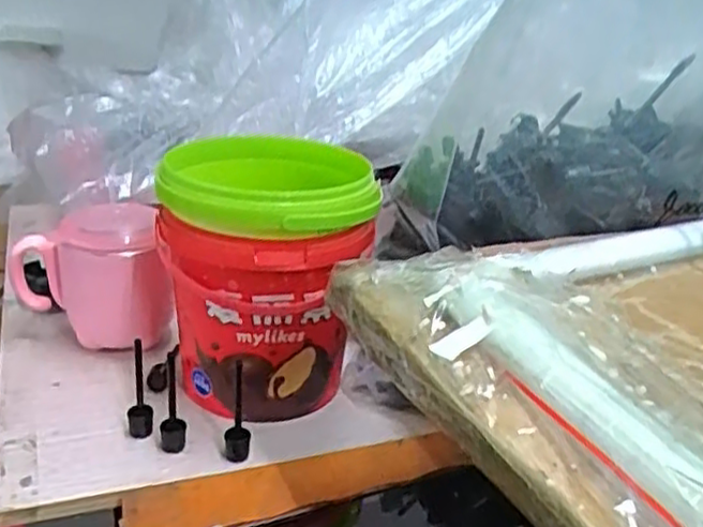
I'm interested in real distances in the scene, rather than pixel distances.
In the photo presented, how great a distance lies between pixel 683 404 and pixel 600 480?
5.9 centimetres

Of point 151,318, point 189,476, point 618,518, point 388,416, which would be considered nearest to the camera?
point 618,518

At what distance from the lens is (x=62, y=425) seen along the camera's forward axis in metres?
0.460

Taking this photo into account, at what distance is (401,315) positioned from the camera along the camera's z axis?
323 millimetres

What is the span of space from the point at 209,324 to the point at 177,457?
3.13 inches

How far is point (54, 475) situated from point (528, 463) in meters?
0.294

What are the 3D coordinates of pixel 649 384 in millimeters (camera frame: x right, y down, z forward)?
(107, 43, 270)

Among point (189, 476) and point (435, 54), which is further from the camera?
point (435, 54)

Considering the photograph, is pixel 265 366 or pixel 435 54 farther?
pixel 435 54

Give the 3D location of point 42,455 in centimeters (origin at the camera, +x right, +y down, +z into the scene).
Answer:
(-17.8, 11.0, 43.3)

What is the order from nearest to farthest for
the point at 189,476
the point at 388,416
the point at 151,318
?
the point at 189,476, the point at 388,416, the point at 151,318

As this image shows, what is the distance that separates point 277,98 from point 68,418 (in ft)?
0.908

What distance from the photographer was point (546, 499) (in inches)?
8.95

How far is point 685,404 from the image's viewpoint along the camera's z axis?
261 mm

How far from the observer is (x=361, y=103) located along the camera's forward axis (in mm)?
559

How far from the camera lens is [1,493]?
402 mm

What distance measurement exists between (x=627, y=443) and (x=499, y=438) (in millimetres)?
42

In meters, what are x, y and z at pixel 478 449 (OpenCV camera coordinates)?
(0.044, 0.065, 0.261)

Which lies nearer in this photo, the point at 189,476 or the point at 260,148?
the point at 189,476

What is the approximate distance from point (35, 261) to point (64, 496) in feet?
0.819

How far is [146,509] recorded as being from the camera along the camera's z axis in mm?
398

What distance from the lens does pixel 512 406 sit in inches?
10.24

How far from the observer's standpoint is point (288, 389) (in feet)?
1.531
